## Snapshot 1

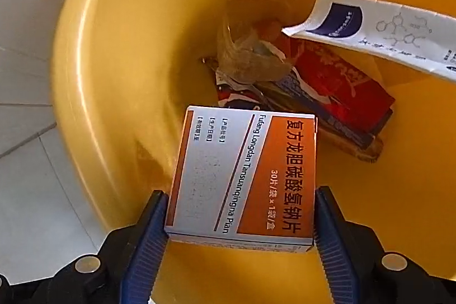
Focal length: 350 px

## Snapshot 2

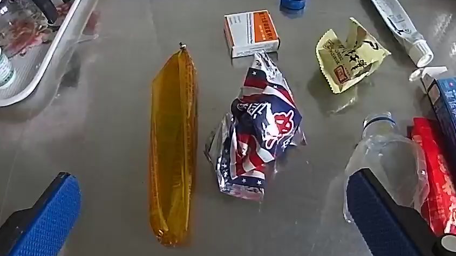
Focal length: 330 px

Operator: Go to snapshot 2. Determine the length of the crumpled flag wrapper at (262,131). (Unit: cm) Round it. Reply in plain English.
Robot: The maximum extent of the crumpled flag wrapper at (262,131) is roughly 10 centimetres.
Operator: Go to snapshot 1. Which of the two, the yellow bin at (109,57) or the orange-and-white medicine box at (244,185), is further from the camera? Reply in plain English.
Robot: Measured from the camera, the farther of the yellow bin at (109,57) and the orange-and-white medicine box at (244,185) is the yellow bin.
